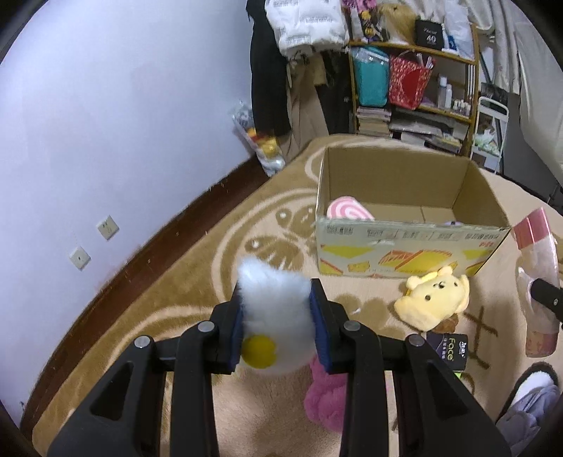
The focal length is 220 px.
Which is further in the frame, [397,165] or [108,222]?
[108,222]

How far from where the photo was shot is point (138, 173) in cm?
81.1

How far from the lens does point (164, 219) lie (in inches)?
39.66

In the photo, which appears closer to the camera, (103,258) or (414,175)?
(414,175)

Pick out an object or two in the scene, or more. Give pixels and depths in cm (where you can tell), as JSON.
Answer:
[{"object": "pink plush", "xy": [324, 401], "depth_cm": 14.4}, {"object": "wooden shelf", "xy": [448, 112]}, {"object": "pink-and-white swirl plush", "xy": [347, 208], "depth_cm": 27.0}, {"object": "open cardboard box", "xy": [405, 197], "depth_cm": 31.3}, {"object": "white wall", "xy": [106, 123], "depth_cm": 59.9}, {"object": "yellow bear plush", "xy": [434, 299], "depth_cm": 18.1}]

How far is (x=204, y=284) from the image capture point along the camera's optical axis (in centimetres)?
30.7

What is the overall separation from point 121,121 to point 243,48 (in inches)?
31.15

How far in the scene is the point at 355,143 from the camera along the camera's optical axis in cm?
55.7

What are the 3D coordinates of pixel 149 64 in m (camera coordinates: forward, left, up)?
(0.614, 0.570, 0.729)

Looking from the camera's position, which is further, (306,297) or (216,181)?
(216,181)

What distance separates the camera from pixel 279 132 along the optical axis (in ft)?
3.516

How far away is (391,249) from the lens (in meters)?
0.208

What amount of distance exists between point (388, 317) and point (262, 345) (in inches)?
7.74

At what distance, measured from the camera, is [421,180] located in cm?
27.9

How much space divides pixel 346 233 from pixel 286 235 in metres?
0.156

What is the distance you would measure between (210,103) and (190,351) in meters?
1.179

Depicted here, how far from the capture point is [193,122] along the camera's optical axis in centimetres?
93.1

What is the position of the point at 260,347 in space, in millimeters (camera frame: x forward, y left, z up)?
(89, 8, -54)
